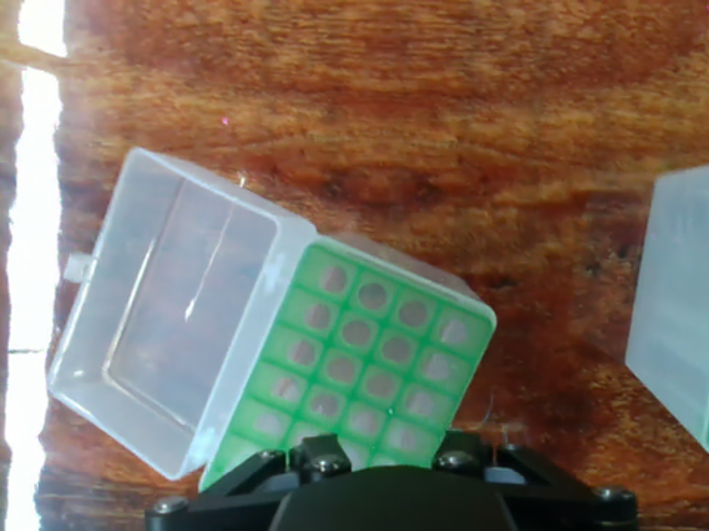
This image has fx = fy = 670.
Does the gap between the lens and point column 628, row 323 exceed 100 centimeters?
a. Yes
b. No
b. No
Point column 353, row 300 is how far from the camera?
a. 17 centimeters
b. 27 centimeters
b. 27 centimeters
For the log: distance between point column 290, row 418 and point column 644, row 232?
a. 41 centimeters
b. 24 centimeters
b. 24 centimeters
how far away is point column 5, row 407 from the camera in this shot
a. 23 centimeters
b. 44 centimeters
b. 44 centimeters
